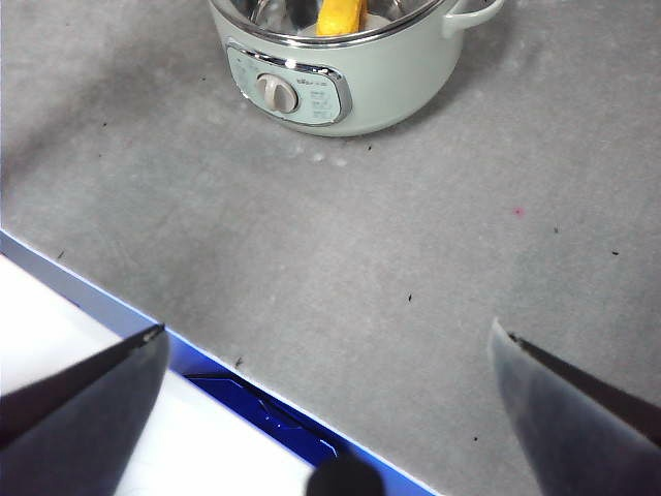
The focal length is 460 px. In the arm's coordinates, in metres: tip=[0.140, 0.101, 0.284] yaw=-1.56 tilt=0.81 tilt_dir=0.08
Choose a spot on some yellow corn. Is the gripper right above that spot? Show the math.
Yellow corn: at (341, 16)
Spot straight below the gripper: (361, 417)
Error right in the image: about -0.011 m
Error up in the image: about 0.345 m
Image right, in the arm's axes = (cos(yaw), sin(yaw)) = (cos(-1.56), sin(-1.56)) = (0.011, -1.000)
Image up, in the arm's axes = (-sin(yaw), cos(yaw)) = (1.000, 0.011)
Move = error right * image right + error up * image up = -0.011 * (0.011, -1.000) + 0.345 * (1.000, 0.011) = (0.345, 0.015) m
New position = tip + move = (0.140, 0.101) + (0.345, 0.015) = (0.485, 0.116) m
Length of the move = sqrt(0.345^2 + 0.015^2) = 0.345 m
Lined up (within 0.02 m)? 0.345 >= 0.02, so no
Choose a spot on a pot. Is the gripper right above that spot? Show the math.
Pot: at (382, 94)
Spot straight below the gripper: (361, 417)
Error right in the image: about 0.025 m
Error up in the image: about 0.265 m
Image right, in the arm's axes = (cos(yaw), sin(yaw)) = (cos(-1.56), sin(-1.56)) = (0.011, -1.000)
Image up, in the arm's axes = (-sin(yaw), cos(yaw)) = (1.000, 0.011)
Move = error right * image right + error up * image up = 0.025 * (0.011, -1.000) + 0.265 * (1.000, 0.011) = (0.265, -0.022) m
New position = tip + move = (0.140, 0.101) + (0.265, -0.022) = (0.405, 0.079) m
Length of the move = sqrt(0.265^2 + (-0.022)^2) = 0.266 m
Lined up (within 0.02 m)? 0.266 >= 0.02, so no
